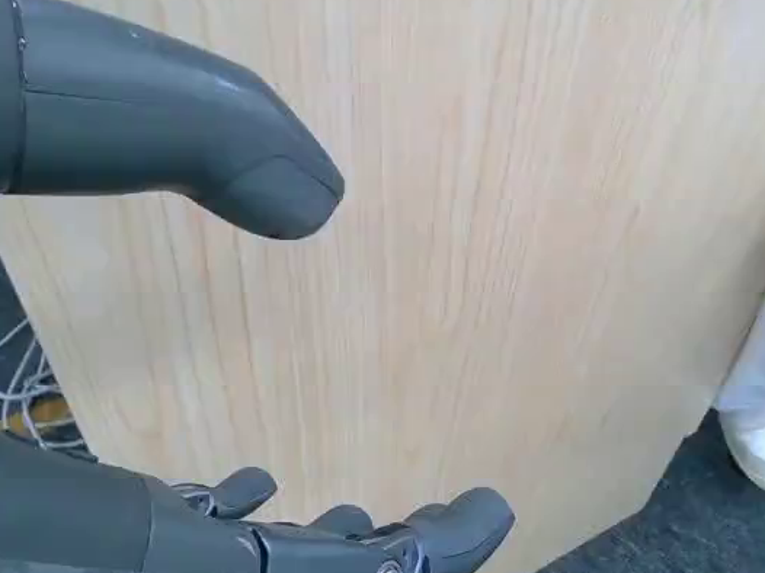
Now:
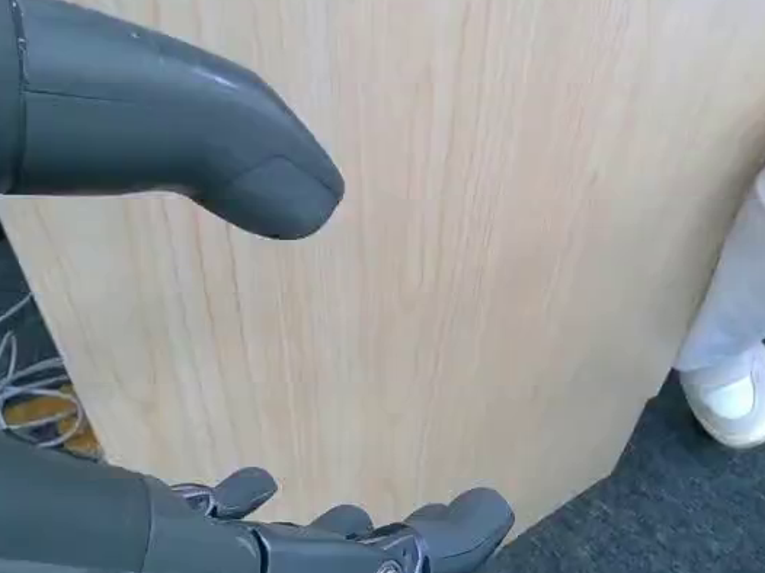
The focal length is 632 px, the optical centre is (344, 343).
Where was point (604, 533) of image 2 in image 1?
[630, 572]
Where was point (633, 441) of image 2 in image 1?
[666, 477]
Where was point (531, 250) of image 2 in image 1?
[564, 284]
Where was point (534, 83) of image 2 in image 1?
[573, 113]
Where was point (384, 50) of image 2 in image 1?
[413, 76]
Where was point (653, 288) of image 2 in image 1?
[694, 325]
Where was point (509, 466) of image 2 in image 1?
[532, 500]
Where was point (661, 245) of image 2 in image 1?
[704, 281]
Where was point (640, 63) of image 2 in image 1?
[690, 94]
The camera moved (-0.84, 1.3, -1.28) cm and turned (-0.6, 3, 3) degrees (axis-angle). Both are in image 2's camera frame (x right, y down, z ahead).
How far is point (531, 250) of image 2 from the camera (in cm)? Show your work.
In image 1: (564, 284)
Lens distortion: small
Corrected for the turn = (564, 284) rotated by (0.6, -3, -3) degrees = (524, 268)
Shift in y = 268 - 250 = 18 px
Pixels from centre = 268 - 343 = -75 px
Depth = (focal length * move down - pixels from centre * move ahead) / shift = (632 * 1.3 - (-75) * (-1.28)) / 18 = (821.6 - 96) / 18 = 725.6 / 18 = 40.3 cm
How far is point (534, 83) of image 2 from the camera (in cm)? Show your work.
In image 1: (573, 113)
Lens distortion: small
Corrected for the turn = (573, 113) rotated by (0.6, -3, -3) degrees = (525, 99)
Shift in y = 99 - 83 = 16 px
Pixels from centre = 99 - 343 = -244 px
Depth = (focal length * move down - pixels from centre * move ahead) / shift = (632 * 1.3 - (-244) * (-1.28)) / 16 = (821.6 - 312.32) / 16 = 509.28 / 16 = 31.8 cm
